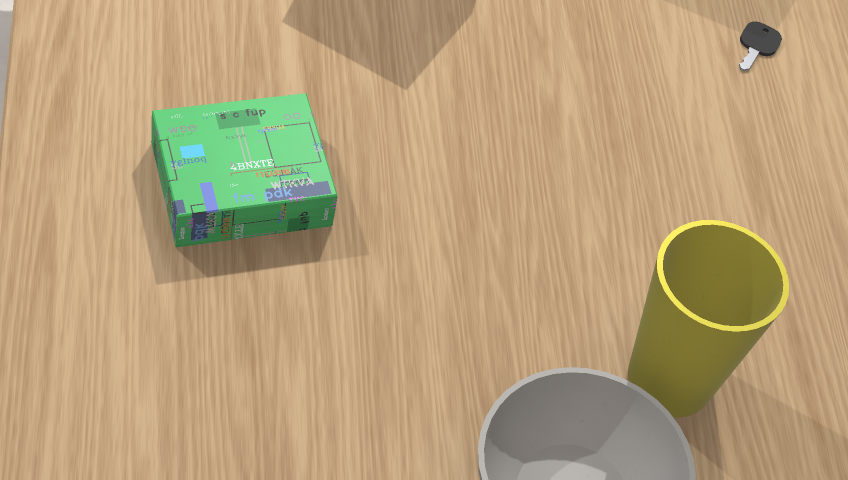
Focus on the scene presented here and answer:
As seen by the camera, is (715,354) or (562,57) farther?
(562,57)

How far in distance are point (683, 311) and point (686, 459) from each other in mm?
78

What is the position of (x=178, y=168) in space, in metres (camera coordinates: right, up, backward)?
(-0.132, 0.038, -0.890)

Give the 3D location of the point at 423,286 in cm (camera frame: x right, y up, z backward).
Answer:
(0.0, -2.5, -90.3)

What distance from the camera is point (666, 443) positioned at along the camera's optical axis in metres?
0.834

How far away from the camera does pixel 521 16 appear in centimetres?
103.6

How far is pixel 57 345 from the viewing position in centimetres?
84.8

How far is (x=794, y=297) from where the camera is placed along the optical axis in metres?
0.936

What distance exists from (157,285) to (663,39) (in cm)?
36.6

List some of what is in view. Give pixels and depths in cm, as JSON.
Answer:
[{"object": "box", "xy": [242, 169], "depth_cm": 89.6}, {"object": "key", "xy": [758, 42], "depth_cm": 104.9}]

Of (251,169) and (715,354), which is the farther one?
(251,169)

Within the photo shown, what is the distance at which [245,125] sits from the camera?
91.4 cm

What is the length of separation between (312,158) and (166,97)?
10.7cm

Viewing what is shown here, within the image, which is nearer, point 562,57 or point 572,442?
point 572,442

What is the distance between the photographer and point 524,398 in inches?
32.98

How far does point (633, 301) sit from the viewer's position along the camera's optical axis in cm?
91.8

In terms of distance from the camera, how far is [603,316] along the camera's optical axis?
909mm

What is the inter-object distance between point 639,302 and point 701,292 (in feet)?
0.190
